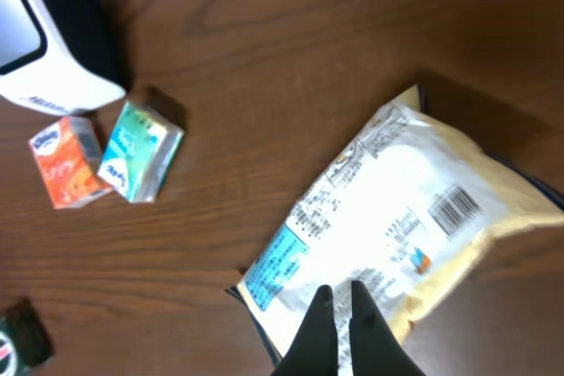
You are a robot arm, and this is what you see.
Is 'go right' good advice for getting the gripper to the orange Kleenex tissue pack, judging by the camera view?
No.
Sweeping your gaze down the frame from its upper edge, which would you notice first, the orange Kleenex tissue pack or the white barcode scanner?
The white barcode scanner.
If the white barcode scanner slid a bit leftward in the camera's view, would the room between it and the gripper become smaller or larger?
Larger.
